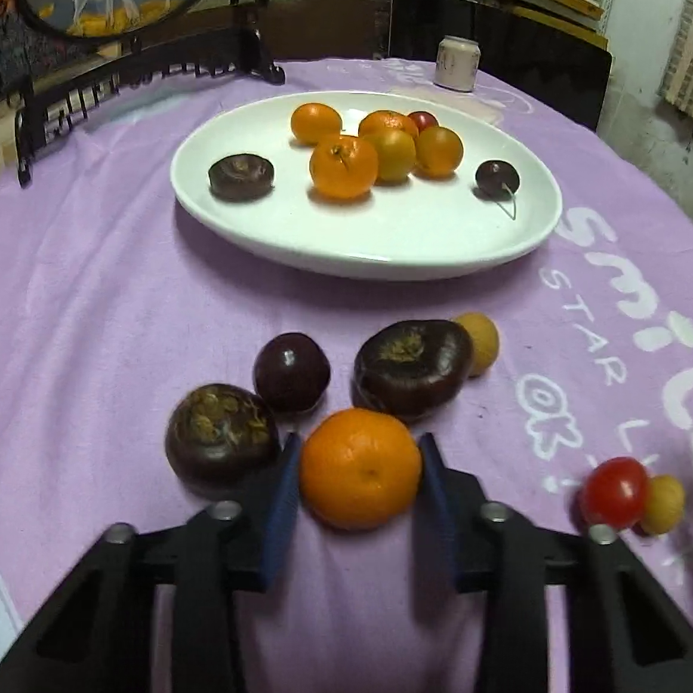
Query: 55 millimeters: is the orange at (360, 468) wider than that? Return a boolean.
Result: False
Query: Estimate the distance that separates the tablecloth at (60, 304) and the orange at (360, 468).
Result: Best guess: 185 millimeters.
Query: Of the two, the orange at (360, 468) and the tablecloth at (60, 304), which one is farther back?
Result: The tablecloth, by depth.
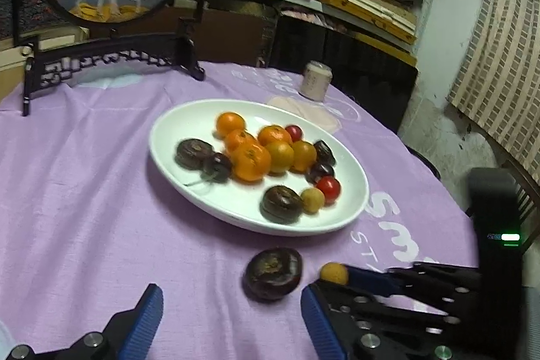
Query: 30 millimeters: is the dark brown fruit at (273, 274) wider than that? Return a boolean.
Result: True
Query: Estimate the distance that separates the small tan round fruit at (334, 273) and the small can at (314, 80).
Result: Best guess: 514 millimeters.
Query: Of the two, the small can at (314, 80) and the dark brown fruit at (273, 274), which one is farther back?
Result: The small can, by depth.
